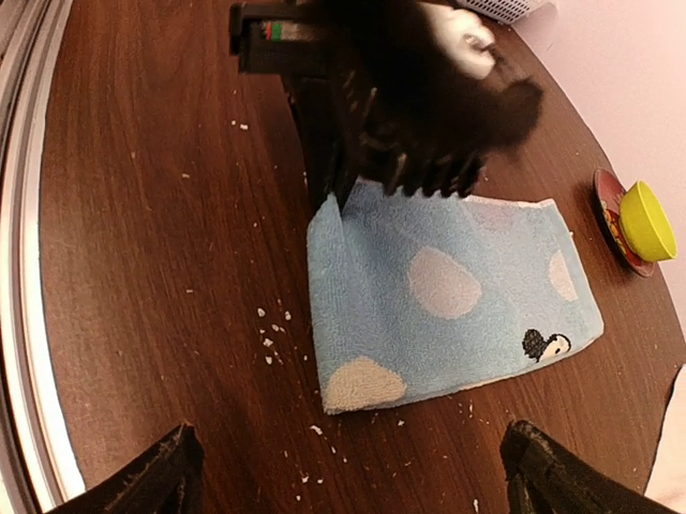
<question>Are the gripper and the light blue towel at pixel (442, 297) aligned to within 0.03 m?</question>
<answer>no</answer>
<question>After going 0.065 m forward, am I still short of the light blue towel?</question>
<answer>yes</answer>
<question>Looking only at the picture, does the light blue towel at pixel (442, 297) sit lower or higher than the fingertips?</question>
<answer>higher</answer>
